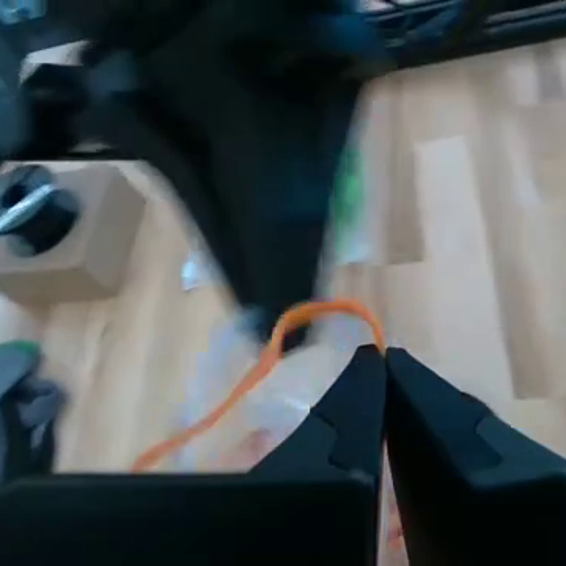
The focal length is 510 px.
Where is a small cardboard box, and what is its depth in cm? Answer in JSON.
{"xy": [77, 272], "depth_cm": 39.5}
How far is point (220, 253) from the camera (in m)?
0.130
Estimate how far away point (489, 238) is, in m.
0.373
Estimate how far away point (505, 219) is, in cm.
37.8
